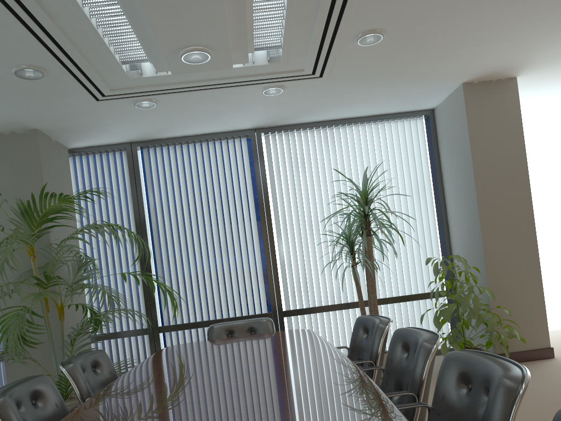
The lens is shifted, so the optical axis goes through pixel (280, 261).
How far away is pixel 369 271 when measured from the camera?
517 centimetres

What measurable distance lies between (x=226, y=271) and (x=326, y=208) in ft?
4.85

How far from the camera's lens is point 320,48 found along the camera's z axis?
3.89 m

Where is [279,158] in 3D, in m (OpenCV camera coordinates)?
(-0.01, -1.30, 6.08)

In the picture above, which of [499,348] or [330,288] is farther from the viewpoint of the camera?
[330,288]

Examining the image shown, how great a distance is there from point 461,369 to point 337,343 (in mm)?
3976

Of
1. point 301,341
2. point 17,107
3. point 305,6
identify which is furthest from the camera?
point 17,107

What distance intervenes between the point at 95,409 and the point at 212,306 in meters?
3.59

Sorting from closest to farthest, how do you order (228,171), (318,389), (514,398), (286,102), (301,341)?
(514,398) < (318,389) < (301,341) < (286,102) < (228,171)

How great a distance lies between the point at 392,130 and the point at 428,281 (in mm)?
1961

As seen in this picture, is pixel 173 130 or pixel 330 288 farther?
pixel 330 288

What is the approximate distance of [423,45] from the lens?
4097 millimetres

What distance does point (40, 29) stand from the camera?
3103 millimetres

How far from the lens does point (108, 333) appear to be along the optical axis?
5836 millimetres

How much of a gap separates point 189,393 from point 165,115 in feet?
11.4

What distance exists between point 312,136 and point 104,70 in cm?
286

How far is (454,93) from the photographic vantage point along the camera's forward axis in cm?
539

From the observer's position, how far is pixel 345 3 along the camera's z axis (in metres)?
3.25

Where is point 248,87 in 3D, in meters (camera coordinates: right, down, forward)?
(-0.30, -1.64, 4.57)

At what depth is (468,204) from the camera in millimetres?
5377

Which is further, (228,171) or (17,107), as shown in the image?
(228,171)

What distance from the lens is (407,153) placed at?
6.08m

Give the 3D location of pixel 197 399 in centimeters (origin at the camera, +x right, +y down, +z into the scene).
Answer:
(-40, 66, 231)
